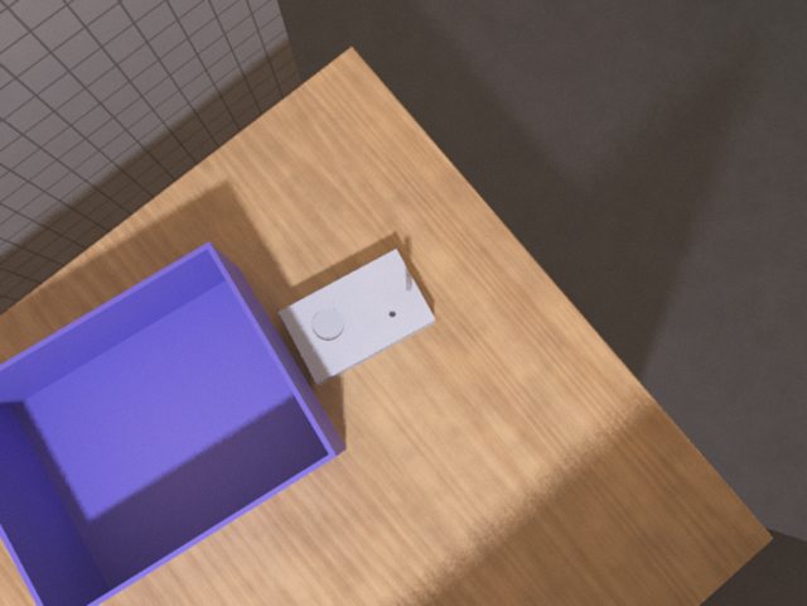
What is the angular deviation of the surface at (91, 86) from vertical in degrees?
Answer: 0 degrees
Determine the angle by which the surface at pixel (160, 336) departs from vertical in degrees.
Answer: 90 degrees
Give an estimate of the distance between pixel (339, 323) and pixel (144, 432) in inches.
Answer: 11 inches
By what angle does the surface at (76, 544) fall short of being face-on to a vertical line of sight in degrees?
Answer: 90 degrees
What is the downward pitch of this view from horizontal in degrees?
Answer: 82 degrees
